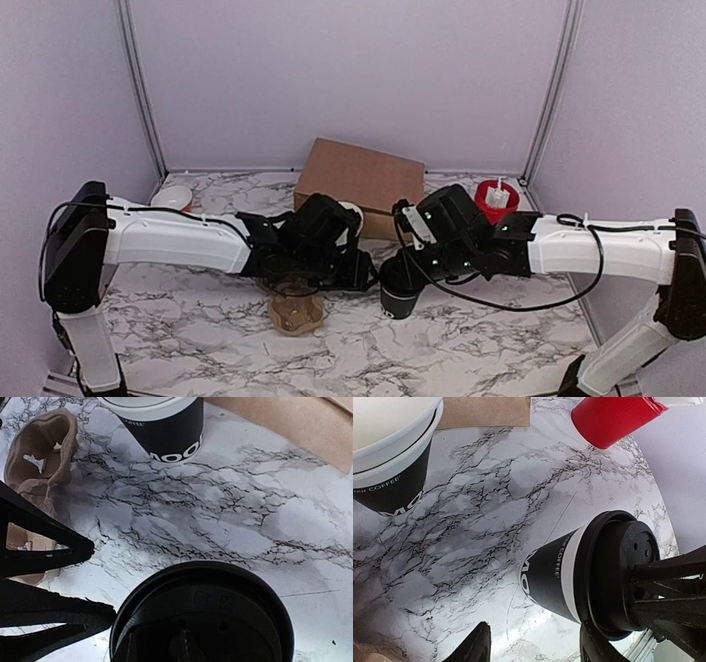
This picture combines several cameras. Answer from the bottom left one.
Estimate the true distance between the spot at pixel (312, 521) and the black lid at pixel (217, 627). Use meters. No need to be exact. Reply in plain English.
A straight line from the spot at pixel (312, 521) to the black lid at pixel (217, 627) would be 0.18 meters long.

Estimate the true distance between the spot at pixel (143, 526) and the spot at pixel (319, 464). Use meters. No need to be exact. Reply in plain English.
A straight line from the spot at pixel (143, 526) to the spot at pixel (319, 464) would be 0.20 meters long.

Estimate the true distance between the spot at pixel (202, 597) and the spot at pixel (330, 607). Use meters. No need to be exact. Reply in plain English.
A straight line from the spot at pixel (202, 597) to the spot at pixel (330, 607) would be 0.17 meters long.

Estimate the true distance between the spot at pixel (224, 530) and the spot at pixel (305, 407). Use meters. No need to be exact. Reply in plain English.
A straight line from the spot at pixel (224, 530) to the spot at pixel (305, 407) would be 0.15 meters long.

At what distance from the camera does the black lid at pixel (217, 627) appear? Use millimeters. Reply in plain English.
In camera coordinates, the black lid at pixel (217, 627) has a depth of 92 millimeters.

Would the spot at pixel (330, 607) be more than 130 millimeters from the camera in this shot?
yes

